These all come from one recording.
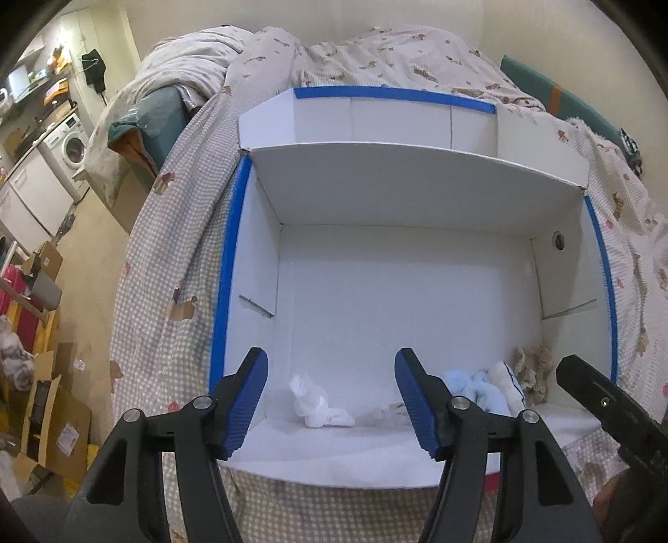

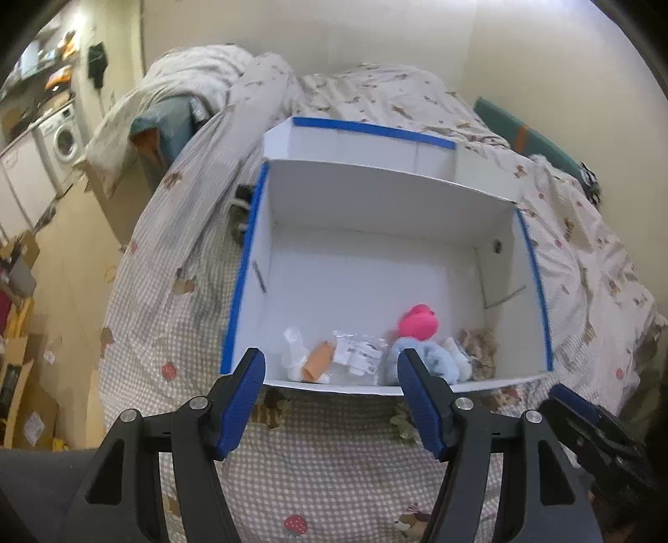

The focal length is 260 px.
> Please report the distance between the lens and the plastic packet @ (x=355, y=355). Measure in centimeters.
28.8 cm
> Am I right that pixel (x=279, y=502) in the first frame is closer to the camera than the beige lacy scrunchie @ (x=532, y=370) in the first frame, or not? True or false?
true
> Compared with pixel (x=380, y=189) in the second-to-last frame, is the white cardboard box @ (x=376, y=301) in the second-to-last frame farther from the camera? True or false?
true
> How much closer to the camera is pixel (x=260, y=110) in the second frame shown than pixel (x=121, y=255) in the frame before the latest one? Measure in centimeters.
44.7 cm
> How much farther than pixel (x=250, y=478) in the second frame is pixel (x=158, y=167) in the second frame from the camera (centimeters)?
19.3 cm
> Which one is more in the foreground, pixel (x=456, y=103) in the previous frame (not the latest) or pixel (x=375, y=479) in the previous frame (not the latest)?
pixel (x=375, y=479) in the previous frame (not the latest)
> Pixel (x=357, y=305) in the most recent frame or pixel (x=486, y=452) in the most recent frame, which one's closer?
pixel (x=486, y=452) in the most recent frame
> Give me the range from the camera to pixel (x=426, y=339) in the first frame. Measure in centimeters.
24.3 cm
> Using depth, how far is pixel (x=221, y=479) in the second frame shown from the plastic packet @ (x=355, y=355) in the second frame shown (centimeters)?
20.6 cm
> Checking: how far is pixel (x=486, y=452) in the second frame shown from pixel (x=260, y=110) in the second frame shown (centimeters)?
82.6 cm
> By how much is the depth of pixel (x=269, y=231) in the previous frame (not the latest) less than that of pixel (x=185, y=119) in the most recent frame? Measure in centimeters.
18.3 cm
